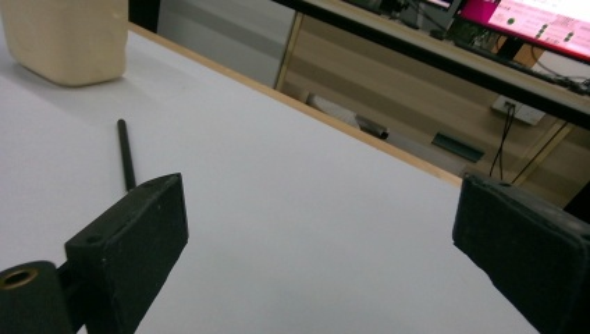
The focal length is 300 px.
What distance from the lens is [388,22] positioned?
1259 mm

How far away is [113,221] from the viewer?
66 mm

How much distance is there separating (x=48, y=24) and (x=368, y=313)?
343mm

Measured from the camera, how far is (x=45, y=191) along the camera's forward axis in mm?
189

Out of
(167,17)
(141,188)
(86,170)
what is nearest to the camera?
(141,188)

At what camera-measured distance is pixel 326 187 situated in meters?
0.296

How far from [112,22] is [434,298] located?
378 mm

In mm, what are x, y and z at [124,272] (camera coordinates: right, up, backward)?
(-36, -22, -64)

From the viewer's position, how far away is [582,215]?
1.022m

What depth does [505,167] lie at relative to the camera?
1.293 m

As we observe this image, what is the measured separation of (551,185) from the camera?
1.257 m

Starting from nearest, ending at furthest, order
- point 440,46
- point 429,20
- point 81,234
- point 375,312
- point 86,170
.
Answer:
point 81,234
point 375,312
point 86,170
point 440,46
point 429,20

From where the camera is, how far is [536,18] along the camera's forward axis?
4.304 feet

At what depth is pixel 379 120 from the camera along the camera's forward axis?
1451mm

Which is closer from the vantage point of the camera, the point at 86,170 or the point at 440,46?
the point at 86,170

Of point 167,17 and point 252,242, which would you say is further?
point 167,17

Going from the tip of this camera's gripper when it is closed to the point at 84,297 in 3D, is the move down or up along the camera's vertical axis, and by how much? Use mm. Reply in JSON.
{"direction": "down", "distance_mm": 19}

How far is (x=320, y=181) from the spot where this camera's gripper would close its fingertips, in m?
0.188

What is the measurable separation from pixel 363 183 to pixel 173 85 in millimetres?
261

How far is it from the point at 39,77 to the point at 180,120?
0.141 m

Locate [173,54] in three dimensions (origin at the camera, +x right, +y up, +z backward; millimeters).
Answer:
(-190, 176, -474)

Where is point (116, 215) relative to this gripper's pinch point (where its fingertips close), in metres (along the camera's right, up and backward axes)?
(-0.050, -0.005, 0.043)

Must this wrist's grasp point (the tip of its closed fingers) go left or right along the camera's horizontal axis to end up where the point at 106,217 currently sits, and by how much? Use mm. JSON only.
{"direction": "left", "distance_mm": 51}

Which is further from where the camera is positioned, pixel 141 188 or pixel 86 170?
pixel 86 170

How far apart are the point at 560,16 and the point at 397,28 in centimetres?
70.2

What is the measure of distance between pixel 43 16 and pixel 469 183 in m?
0.338

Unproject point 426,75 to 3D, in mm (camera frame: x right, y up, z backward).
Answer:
(559, 385, -1276)
